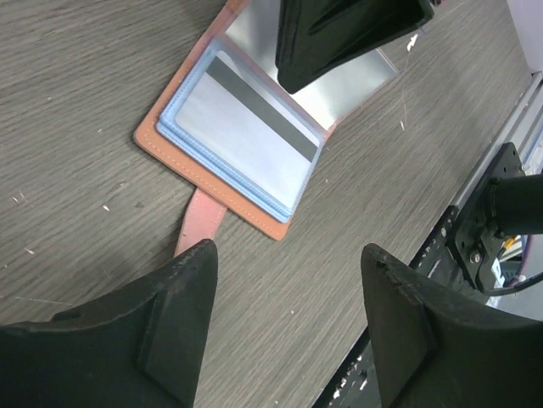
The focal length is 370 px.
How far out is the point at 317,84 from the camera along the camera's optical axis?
0.799 feet

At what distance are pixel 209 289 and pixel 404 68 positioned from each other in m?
0.289

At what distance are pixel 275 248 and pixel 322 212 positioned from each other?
4.7 centimetres

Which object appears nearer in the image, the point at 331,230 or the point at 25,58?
the point at 25,58

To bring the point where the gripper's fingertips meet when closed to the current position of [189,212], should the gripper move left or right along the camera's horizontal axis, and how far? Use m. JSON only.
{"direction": "left", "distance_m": 0.050}

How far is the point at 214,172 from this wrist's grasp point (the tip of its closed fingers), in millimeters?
74

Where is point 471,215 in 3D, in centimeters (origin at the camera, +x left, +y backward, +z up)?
(-20.0, -35.3, -1.2)

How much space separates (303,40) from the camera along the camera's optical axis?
17.6cm

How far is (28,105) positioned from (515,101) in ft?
1.789

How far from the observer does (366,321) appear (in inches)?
10.53

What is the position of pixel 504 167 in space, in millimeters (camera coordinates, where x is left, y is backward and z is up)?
(-273, -411, 43)

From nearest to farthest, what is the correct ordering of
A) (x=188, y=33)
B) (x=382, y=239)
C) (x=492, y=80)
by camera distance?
(x=188, y=33)
(x=382, y=239)
(x=492, y=80)

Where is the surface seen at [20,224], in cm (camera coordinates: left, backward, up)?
(10.4, -15.8, -0.9)

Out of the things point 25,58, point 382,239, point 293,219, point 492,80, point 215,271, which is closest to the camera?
point 215,271

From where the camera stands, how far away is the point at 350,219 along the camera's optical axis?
270 mm

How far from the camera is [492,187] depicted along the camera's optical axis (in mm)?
378

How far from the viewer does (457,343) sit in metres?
0.059

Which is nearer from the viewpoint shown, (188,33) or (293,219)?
(188,33)

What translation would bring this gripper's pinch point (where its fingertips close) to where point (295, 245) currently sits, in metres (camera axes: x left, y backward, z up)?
(-0.009, -0.089, -0.008)

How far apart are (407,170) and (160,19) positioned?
22.5 centimetres

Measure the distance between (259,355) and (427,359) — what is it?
158 millimetres

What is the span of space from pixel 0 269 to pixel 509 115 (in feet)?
1.774

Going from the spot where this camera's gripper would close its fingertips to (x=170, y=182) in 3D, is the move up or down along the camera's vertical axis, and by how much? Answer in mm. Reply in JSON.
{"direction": "up", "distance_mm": 30}

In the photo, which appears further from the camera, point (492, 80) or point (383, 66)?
point (492, 80)

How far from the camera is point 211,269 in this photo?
0.453ft

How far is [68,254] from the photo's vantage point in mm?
166

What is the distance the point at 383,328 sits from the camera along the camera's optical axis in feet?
0.353
